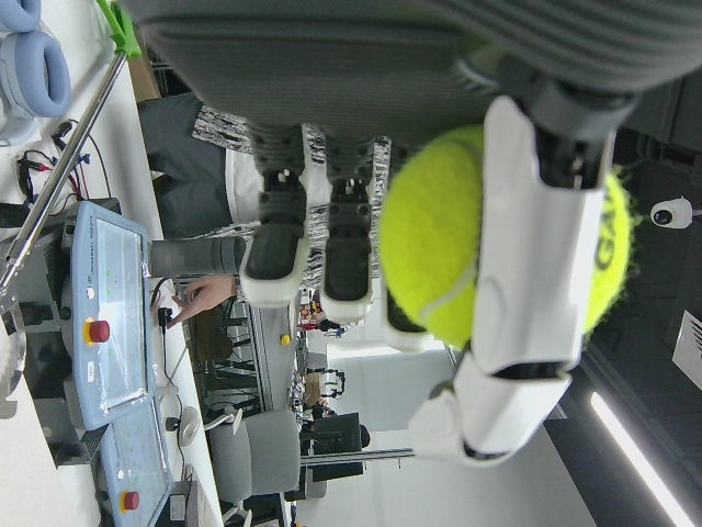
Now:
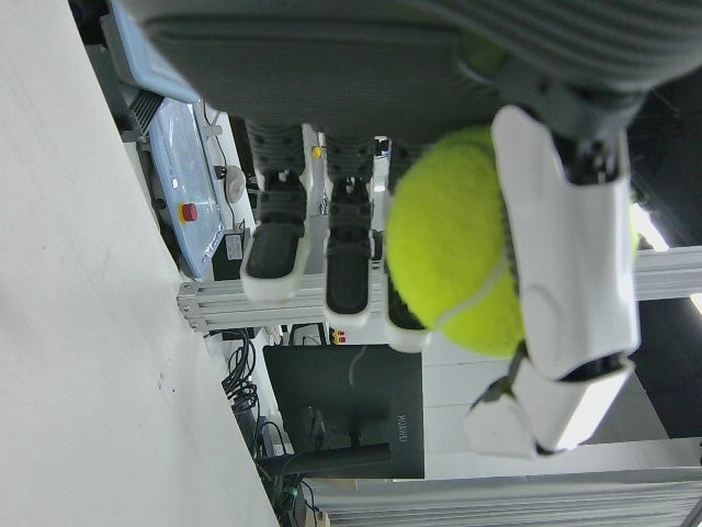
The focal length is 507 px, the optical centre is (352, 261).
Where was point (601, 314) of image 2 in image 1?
moved
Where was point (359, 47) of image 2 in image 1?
on the gripper
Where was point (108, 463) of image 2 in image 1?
out of view
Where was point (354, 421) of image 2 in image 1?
out of view
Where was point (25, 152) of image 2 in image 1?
out of view
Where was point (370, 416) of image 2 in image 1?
out of view
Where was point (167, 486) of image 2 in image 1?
out of view
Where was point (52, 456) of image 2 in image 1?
out of view
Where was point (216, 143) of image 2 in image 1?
[173, 393]
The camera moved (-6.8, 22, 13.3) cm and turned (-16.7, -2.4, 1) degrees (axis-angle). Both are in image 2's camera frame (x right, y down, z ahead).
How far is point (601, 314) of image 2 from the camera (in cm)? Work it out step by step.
In image 1: it moved, so can't triangulate
Depth by eye ≈ 8.2 cm
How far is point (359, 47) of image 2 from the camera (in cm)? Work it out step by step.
In image 1: it moves with the camera, so can't triangulate
Depth by eye ≈ 8.2 cm
